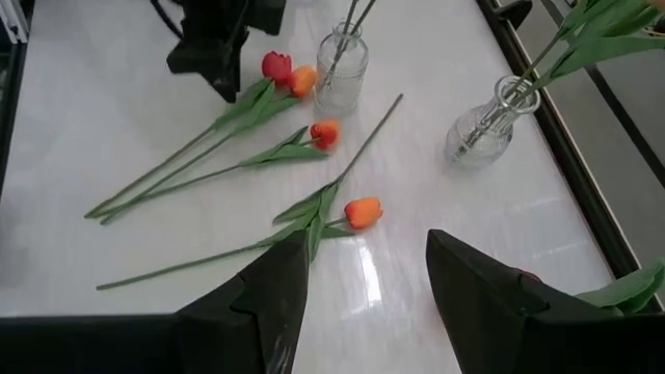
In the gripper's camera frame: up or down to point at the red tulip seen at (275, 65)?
Up.
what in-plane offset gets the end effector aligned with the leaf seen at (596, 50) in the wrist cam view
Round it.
Right by 18 centimetres, then up by 6 centimetres.
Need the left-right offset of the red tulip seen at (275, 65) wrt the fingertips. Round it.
Left by 9 centimetres.
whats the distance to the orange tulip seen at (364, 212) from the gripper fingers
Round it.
29 centimetres.
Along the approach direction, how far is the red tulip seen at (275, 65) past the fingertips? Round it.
39 centimetres.
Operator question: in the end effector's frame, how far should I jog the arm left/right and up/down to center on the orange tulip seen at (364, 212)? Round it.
Right by 2 centimetres, then down by 11 centimetres.
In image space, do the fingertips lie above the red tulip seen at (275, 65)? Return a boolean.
False.
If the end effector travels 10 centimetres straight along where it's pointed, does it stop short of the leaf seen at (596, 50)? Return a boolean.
True
